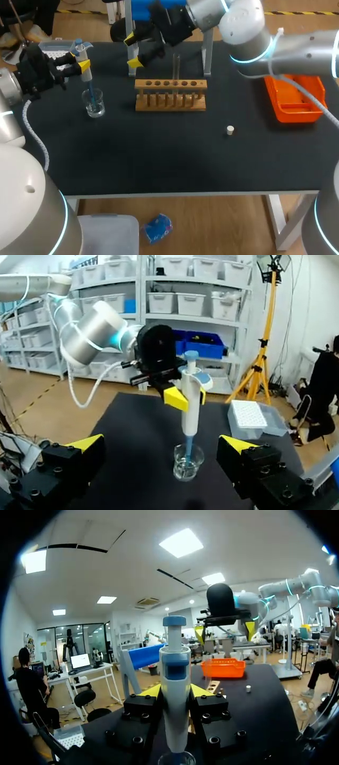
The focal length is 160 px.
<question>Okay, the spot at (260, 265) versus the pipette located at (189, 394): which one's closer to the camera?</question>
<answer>The pipette located at (189, 394)</answer>
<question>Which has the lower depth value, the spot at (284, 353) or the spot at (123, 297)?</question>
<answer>The spot at (123, 297)</answer>
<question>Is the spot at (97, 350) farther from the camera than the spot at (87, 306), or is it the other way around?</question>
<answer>The spot at (87, 306)</answer>
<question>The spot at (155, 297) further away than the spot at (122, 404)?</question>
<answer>Yes</answer>
